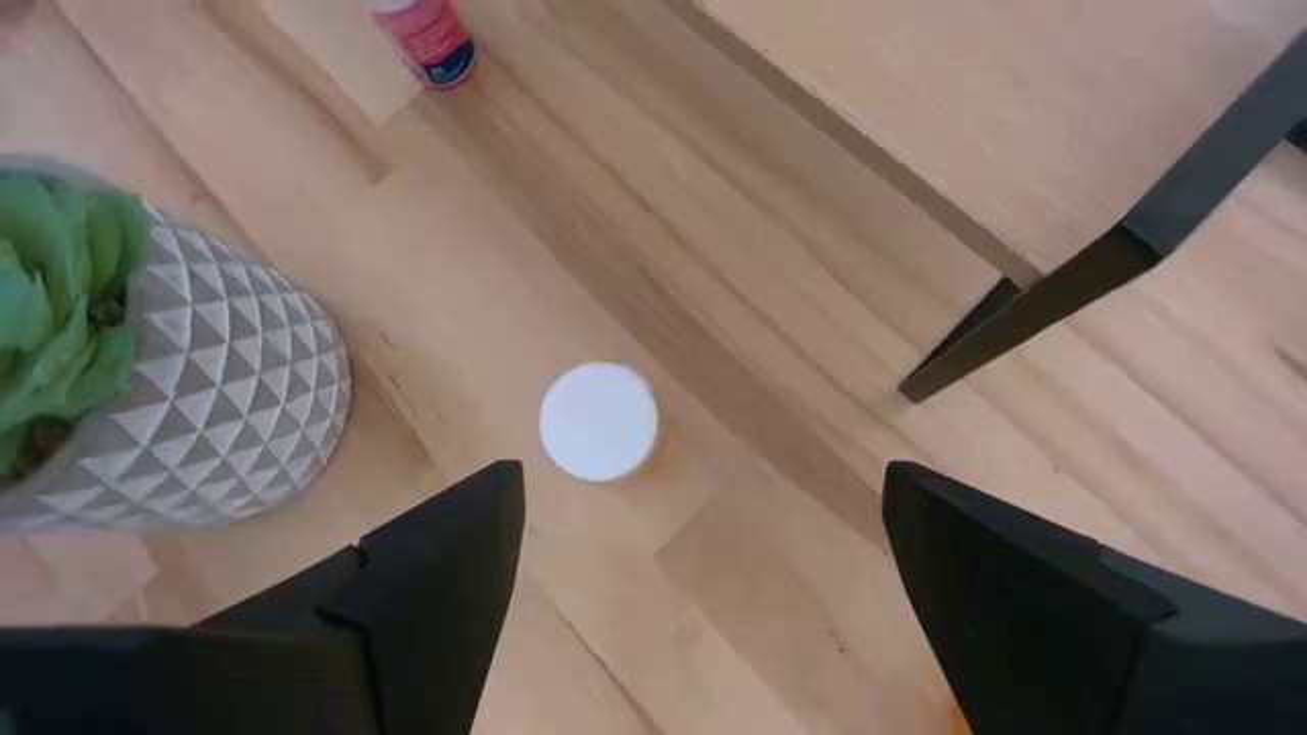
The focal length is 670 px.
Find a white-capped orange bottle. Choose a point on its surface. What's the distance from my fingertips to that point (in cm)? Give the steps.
Where the fingertips would meet: at (712, 484), depth ≈ 10.9 cm
White-capped orange bottle: at (599, 421), depth ≈ 24.8 cm
Forward = object depth − fingertip depth = 24.8 − 10.9 = 13.9 cm
Right of the fingertips ≈ -2.9 cm
Down from the fingertips ≈ 0.0 cm
Total distance = √(forward² + right² + down²) = √(13.9² + (-2.9)² + 0.0²) = 14.2 cm
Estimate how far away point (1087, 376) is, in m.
0.294
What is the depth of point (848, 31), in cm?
18.0
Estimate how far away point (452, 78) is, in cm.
35.9
